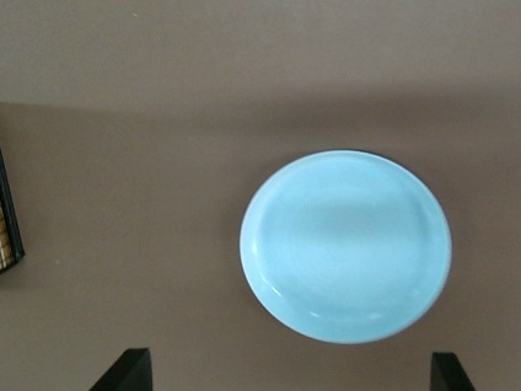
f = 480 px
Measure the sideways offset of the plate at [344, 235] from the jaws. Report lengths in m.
0.029 right
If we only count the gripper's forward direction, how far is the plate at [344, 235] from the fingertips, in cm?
26.9
